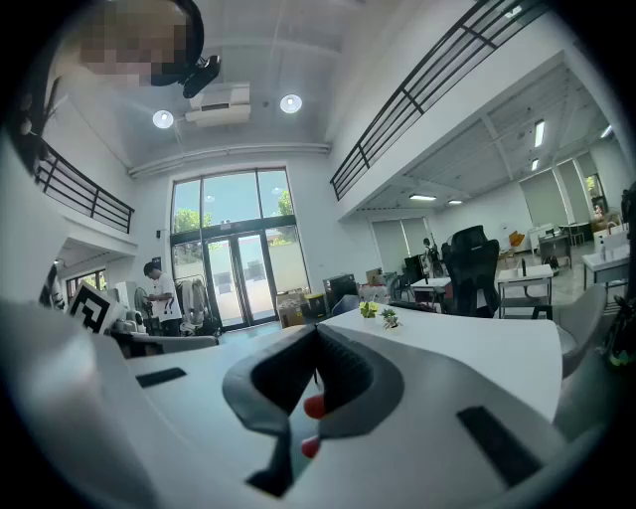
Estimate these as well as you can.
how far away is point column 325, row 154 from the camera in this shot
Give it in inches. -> 175.1
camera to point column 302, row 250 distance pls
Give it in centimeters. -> 391.1
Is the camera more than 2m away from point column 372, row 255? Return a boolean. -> True
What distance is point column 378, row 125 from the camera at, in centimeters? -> 228.3
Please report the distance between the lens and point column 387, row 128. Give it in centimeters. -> 206.0
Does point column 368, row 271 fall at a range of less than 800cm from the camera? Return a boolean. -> True
